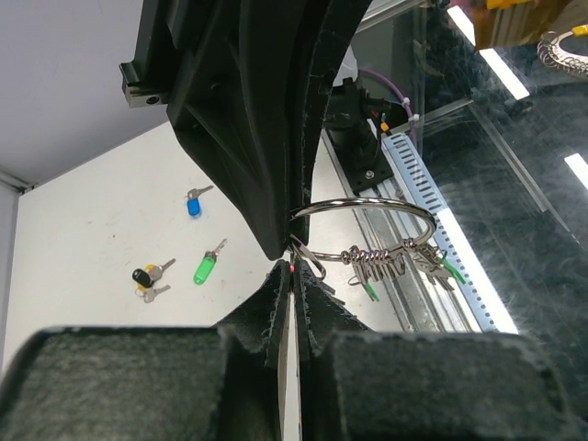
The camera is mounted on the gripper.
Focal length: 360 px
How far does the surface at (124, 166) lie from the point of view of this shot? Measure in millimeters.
765 millimeters

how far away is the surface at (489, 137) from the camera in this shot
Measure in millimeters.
542 millimeters

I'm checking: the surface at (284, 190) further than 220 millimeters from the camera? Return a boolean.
false

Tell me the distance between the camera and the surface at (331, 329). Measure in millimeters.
79 millimeters

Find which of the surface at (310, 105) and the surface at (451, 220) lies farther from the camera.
the surface at (451, 220)

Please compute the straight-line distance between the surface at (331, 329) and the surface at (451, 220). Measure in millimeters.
484 millimeters

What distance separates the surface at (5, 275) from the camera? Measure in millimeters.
752 millimeters

